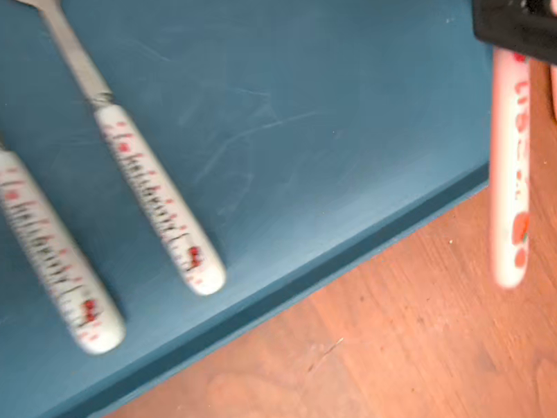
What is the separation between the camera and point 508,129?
0.380 feet

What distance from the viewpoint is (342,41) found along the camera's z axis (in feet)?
0.725

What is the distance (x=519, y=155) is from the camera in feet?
0.383

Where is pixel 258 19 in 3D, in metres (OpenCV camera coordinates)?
(-0.007, -0.081, 0.220)

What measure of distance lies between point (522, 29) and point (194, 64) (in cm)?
15.2

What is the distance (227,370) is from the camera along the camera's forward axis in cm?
22.8

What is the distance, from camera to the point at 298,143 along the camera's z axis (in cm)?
22.3

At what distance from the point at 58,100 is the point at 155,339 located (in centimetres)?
10.0

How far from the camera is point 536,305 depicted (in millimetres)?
231

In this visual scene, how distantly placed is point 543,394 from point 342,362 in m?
0.116

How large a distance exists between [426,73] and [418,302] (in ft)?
0.358

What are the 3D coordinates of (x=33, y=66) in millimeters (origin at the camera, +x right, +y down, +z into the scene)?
(-92, -54, 221)

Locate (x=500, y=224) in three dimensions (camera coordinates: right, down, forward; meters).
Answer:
(0.064, 0.004, 0.124)

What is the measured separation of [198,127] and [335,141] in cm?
6.0

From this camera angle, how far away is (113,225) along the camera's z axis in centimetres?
22.3

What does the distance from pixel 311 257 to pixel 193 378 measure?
0.230 ft

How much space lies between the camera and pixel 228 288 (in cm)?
22.5

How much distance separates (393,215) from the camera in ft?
0.739
